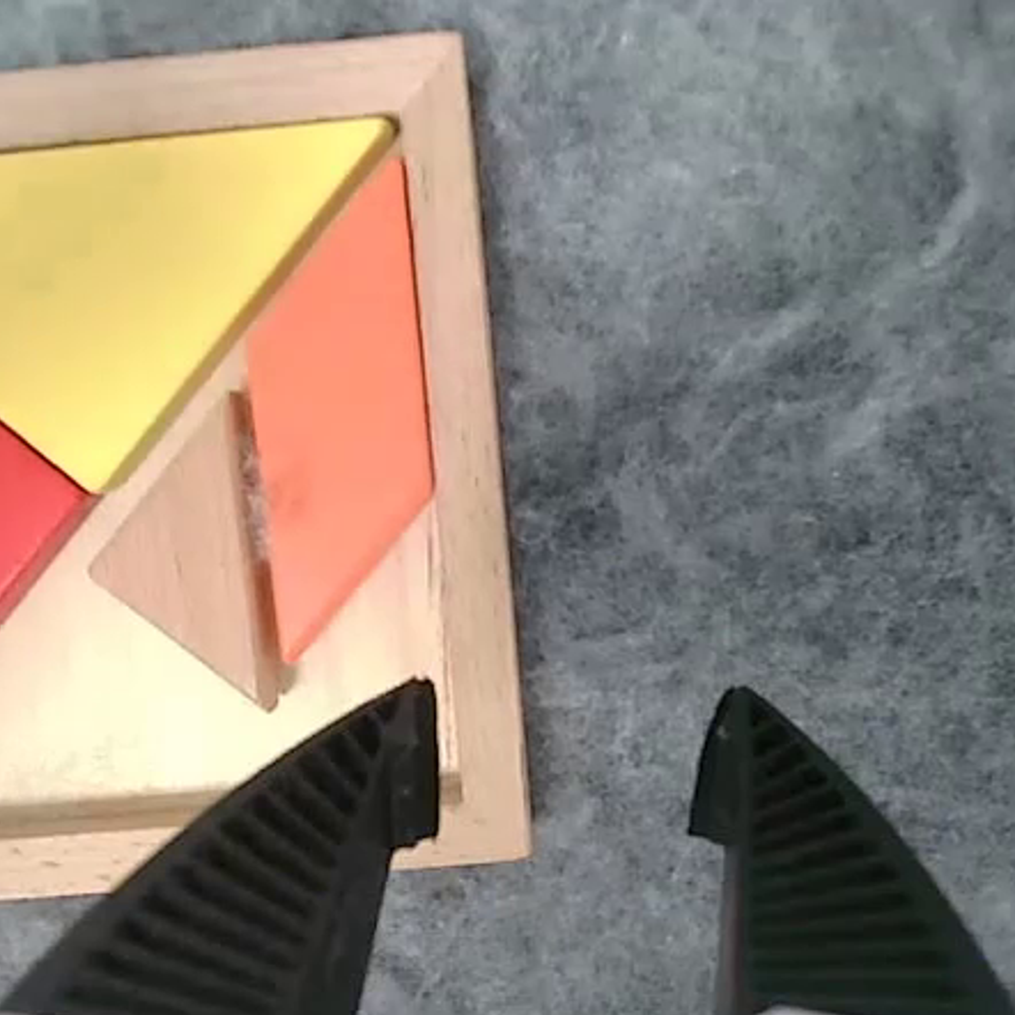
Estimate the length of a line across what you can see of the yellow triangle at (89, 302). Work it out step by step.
Physical size ≈ 5.1 cm
Edge pixels: (73, 145), (109, 487)
Size in the image = √((109 - 73)² + (487 - 145)²) = 344 px
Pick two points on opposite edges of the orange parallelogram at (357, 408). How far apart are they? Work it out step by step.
Physical size ≈ 2.7 cm
Edge pixels: (253, 419), (426, 401)
Size in the image = √((426 - 253)² + (419 - 401)²) = 174 px
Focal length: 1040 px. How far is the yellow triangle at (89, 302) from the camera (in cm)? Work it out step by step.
Distance from the camera = focal length · physical size / size in the image = 1040 · 5.1 / 344 = 15.4 cm
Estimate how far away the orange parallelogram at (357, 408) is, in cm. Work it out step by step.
Distance from the camera = focal length · physical size / size in the image = 1040 · 2.7 / 174 = 16.1 cm
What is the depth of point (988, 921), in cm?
17.3
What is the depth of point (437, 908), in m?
0.175
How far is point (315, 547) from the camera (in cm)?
16.3
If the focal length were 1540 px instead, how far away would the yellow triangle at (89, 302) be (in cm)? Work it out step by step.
Distance from the camera = focal length · physical size / size in the image = 1540 · 5.1 / 344 = 22.8 cm
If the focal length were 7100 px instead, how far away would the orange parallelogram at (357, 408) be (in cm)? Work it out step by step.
Distance from the camera = focal length · physical size / size in the image = 7100 · 2.7 / 174 = 110.2 cm
